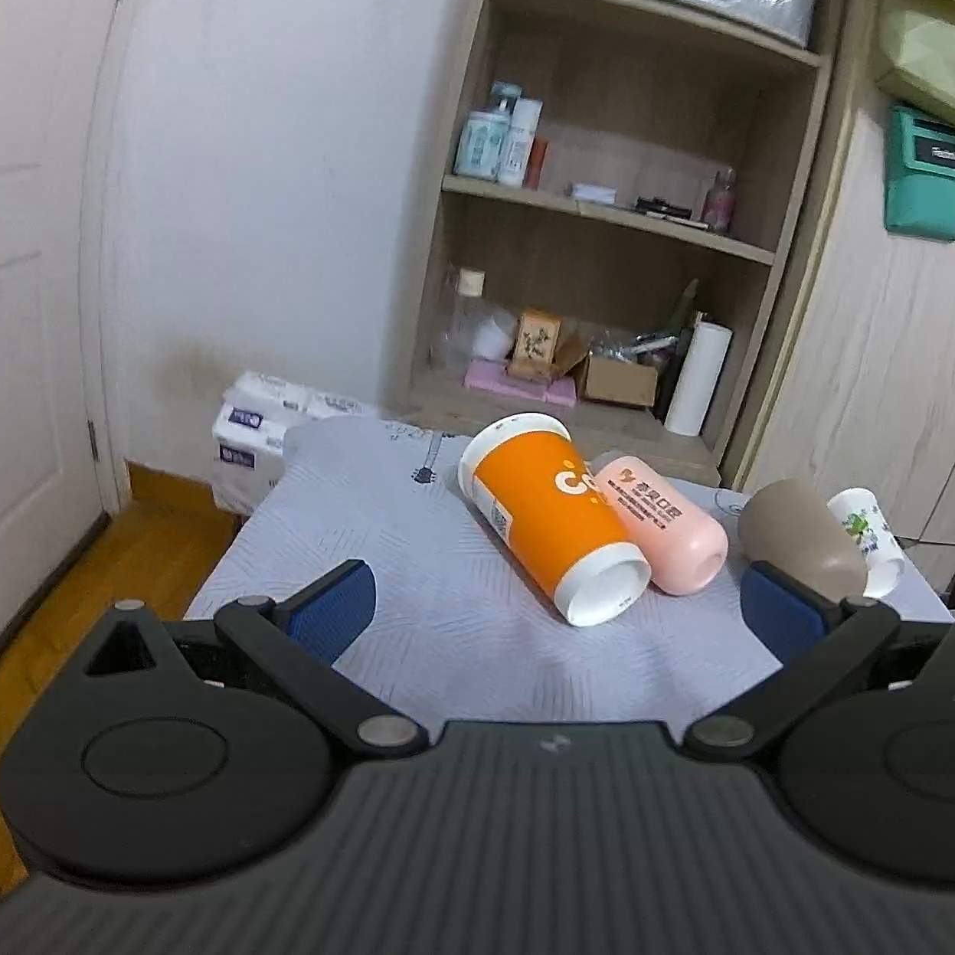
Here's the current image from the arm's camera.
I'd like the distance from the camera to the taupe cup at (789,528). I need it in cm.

38.6

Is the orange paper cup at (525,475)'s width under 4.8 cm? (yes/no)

no

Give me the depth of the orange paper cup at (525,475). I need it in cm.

36.7

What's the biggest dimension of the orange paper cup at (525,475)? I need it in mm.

153

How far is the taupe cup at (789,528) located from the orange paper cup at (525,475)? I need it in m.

0.194

